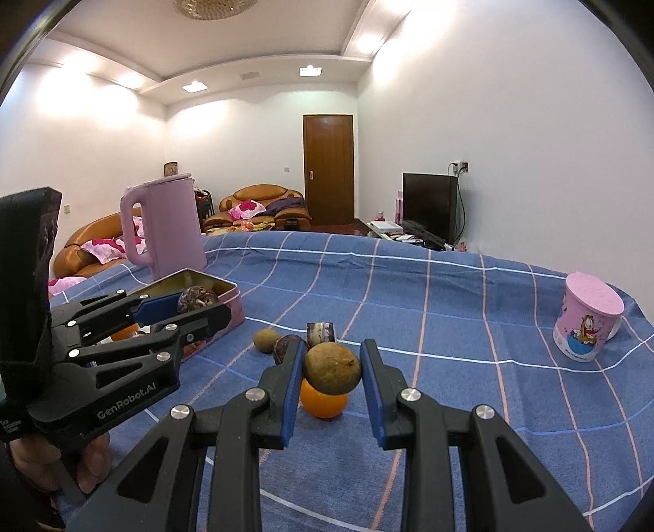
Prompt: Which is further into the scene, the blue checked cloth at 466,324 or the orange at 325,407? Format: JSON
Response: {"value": "blue checked cloth"}

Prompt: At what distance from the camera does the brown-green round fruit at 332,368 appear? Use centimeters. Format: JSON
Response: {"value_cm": 10.3}

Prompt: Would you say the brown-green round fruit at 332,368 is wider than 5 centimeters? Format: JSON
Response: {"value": false}

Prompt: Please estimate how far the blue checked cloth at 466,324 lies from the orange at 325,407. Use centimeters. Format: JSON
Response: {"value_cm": 22.3}

